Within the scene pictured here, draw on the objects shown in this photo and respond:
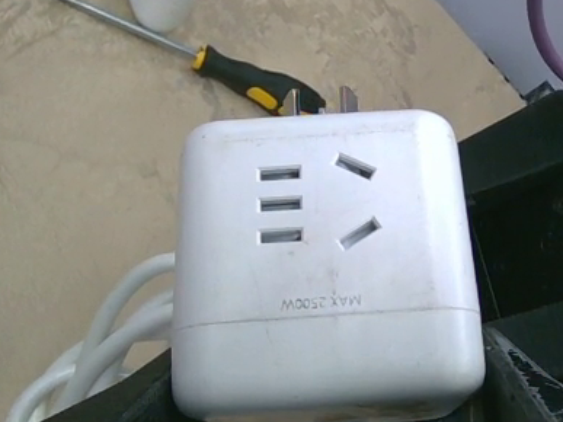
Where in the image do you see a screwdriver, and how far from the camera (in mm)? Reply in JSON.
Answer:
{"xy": [233, 77], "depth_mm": 459}

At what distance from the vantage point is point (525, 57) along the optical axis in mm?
731

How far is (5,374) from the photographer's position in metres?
0.321

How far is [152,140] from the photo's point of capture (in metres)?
0.420

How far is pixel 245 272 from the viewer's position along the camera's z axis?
114mm

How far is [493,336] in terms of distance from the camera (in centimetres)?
13.3

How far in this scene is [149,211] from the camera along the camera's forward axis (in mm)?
398

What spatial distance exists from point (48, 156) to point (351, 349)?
31.4 centimetres

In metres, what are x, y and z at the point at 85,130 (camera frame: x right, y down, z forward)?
(-0.115, -0.048, 0.399)

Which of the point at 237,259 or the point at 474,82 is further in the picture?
the point at 474,82

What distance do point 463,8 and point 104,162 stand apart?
51.2 centimetres

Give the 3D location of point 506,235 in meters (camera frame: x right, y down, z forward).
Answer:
(0.071, 0.007, 0.189)

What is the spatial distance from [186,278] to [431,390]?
4.8 cm

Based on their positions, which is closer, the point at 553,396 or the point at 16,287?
the point at 553,396

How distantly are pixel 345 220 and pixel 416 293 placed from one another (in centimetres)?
1.9

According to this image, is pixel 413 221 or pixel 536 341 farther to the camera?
pixel 536 341

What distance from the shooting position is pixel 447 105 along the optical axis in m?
0.620

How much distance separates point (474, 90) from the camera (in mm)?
661
